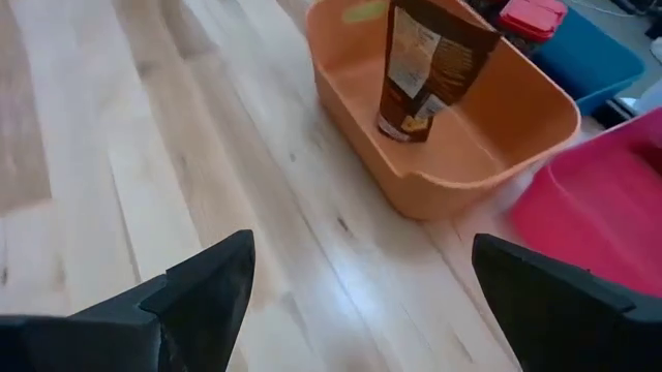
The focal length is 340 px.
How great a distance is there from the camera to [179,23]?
362 millimetres

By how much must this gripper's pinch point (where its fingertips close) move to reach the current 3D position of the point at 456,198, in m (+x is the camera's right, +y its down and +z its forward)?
(0.067, -0.011, 0.107)

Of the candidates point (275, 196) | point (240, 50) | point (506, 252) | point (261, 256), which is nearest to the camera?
point (506, 252)

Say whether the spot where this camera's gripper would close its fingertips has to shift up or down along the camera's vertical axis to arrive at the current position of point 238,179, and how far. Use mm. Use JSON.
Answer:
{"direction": "up", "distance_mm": 25}

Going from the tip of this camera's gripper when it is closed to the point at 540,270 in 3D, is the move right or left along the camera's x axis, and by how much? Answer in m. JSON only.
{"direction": "right", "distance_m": 0.037}

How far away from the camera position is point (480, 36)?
0.672ft

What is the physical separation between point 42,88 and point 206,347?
0.349m

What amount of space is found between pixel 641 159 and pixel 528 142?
138 mm

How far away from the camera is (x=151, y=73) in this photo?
1.052 feet

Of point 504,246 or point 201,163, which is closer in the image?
point 504,246

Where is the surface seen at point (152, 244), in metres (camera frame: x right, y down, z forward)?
(-0.130, 0.040, 0.237)

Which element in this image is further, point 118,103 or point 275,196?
point 118,103

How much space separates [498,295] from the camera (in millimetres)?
93

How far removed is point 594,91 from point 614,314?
14.52 inches

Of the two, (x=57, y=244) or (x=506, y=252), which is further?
(x=57, y=244)

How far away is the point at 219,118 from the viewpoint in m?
0.301

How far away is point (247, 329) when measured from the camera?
8.47 inches

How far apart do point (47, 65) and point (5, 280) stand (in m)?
0.208

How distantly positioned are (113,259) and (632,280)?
0.330 metres

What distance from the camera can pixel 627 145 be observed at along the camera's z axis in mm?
310

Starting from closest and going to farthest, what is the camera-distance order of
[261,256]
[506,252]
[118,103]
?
[506,252] < [261,256] < [118,103]

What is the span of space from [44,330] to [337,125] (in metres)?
0.284

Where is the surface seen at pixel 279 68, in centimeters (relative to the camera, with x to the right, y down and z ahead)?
(-5.6, -12.1, 34.0)

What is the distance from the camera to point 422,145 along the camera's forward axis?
30.4 centimetres

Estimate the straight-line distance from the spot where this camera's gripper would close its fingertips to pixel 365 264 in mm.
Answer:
141

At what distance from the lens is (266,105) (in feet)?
1.026

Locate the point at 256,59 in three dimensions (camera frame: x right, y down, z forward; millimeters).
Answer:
(-82, -132, 344)
